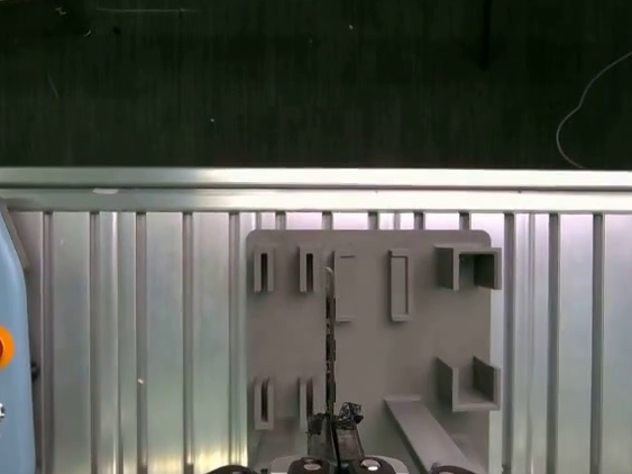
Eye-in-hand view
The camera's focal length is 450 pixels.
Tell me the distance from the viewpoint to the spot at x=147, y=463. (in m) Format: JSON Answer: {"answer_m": 0.371}
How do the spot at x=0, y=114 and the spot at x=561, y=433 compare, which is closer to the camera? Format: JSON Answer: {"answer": "spot at x=561, y=433"}
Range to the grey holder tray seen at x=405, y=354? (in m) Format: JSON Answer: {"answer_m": 0.376}
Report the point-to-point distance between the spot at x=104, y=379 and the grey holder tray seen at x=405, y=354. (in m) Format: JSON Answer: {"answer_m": 0.257}
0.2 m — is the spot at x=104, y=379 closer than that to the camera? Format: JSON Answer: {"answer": false}
